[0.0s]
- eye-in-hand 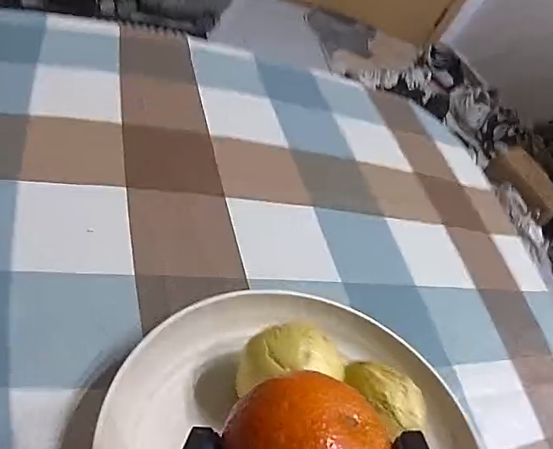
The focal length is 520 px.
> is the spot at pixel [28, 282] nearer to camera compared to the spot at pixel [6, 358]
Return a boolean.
False
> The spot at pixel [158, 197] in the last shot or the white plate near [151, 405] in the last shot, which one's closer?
white plate near [151, 405] in the last shot
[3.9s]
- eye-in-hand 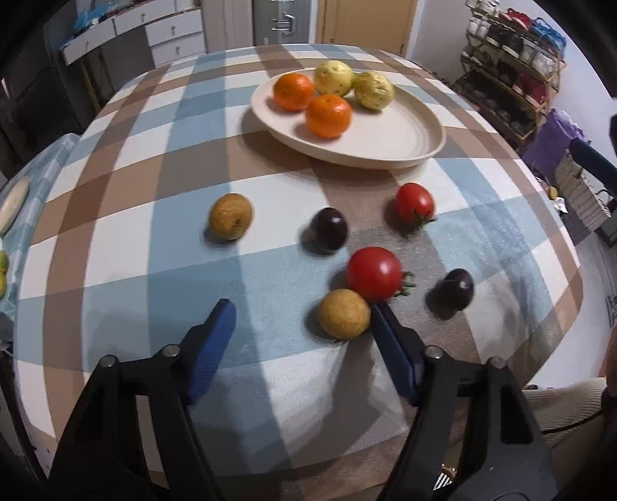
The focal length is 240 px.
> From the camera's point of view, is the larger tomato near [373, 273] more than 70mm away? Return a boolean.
True
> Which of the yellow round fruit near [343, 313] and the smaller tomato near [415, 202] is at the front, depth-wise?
yellow round fruit
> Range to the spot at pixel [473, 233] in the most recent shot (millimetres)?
162
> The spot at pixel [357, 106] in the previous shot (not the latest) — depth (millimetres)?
513
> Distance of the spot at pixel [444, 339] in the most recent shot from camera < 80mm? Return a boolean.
False
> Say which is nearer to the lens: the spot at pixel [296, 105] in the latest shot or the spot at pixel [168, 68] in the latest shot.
spot at pixel [296, 105] in the latest shot
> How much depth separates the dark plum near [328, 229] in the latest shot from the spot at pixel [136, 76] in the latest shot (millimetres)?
1101
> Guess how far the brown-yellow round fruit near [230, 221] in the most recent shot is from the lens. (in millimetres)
131
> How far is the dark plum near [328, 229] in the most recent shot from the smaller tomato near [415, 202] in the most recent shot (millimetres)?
63
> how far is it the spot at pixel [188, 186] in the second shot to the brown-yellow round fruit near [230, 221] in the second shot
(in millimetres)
72
